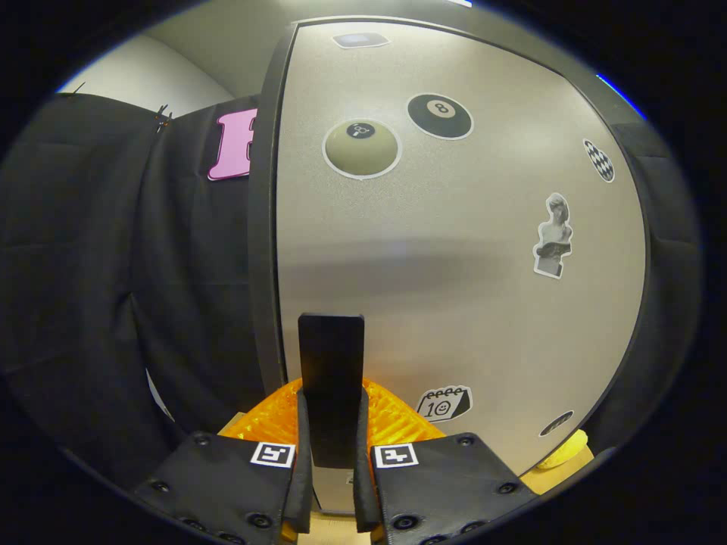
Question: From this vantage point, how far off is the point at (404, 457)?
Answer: 0.053 meters.

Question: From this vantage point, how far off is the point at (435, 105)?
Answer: 0.127 meters.

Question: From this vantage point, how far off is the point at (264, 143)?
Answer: 0.131 meters.

